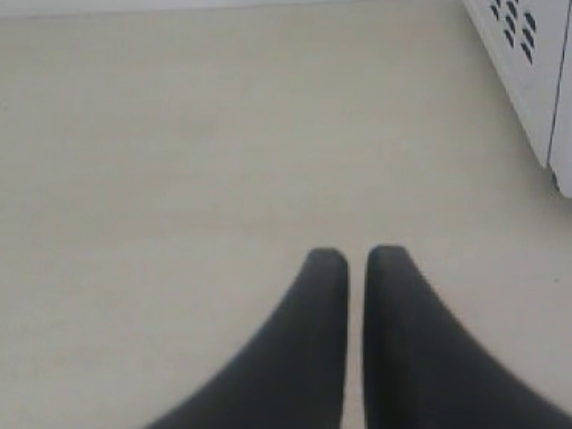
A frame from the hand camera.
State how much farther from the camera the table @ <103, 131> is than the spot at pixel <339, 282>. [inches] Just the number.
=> 10.7
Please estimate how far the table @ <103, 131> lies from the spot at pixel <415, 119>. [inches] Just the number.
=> 6.0
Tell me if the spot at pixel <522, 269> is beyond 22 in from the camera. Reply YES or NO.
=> NO.
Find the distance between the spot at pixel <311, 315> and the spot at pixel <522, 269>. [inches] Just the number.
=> 7.8
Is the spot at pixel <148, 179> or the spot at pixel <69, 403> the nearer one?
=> spot at pixel <69, 403>
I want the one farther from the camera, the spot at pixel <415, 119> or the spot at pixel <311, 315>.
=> spot at pixel <415, 119>
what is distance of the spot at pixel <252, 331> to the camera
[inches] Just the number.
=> 10.5
